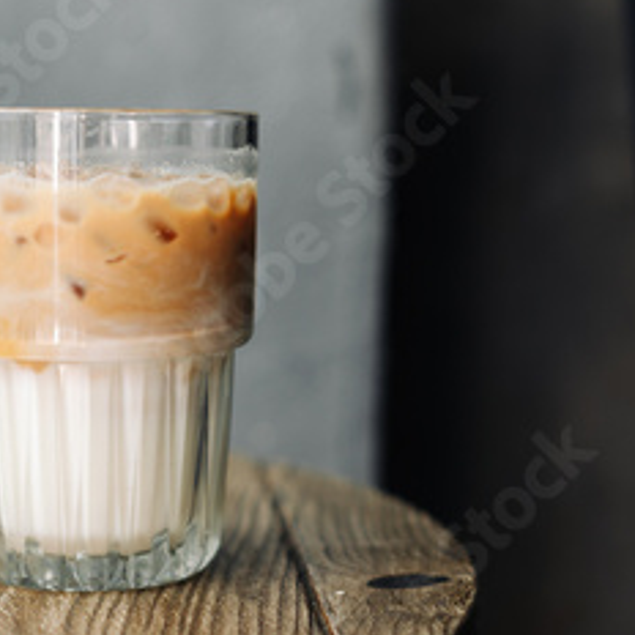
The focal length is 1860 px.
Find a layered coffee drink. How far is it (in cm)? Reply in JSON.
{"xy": [94, 340], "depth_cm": 46.0}
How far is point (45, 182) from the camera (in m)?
0.457
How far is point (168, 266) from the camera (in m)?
0.465
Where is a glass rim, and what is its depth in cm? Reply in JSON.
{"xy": [102, 113], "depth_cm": 45.9}
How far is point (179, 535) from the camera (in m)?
0.482
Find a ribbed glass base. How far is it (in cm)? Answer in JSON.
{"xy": [91, 469], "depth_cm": 46.9}
